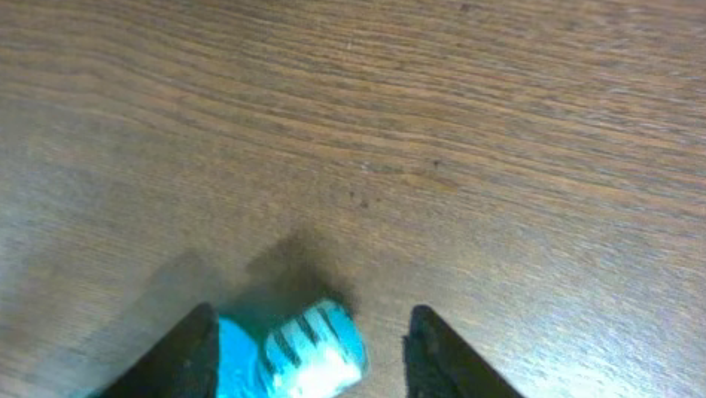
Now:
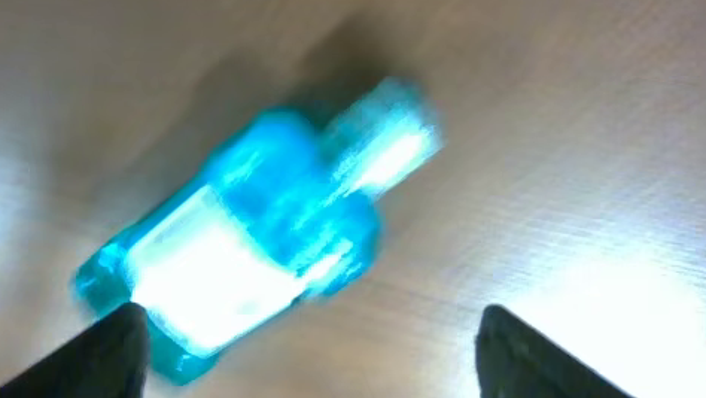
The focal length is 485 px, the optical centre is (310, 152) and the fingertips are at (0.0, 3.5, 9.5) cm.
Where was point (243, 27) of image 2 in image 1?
[195, 231]
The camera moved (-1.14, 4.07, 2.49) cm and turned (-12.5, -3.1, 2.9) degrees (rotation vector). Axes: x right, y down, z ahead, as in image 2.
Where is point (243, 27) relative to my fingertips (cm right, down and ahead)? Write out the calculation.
Same point in image 1: (195, 231)
Lens distortion: small
With the camera's turn undone = (195, 231) rotated by (12.5, 3.1, -2.9) degrees = (225, 129)
Shift in y = 129 - 27 = 102 px
Pixels from centre = 129 - 152 = -23 px
Depth = (focal length * move down - pixels from centre * move ahead) / shift = (485 * 4.07 - (-23) * 2.49) / 102 = (1973.95 - (-57.27)) / 102 = 2031.22 / 102 = 19.9 cm
Right of the camera = (x - centre x) * depth / focal length = (243 - 310) * 19.9 / 485 = -2.7 cm
Down from the camera = (y - centre y) * depth / focal length = (27 - 152) * 19.9 / 485 = -5.1 cm
Offset = (right, down, depth) - fingertips = (-2.7, -5.1, 19.9) - (0.0, 3.5, 9.5) = (-2.7, -8.6, 10.4) cm
Would the fingertips close on that exact spot? no
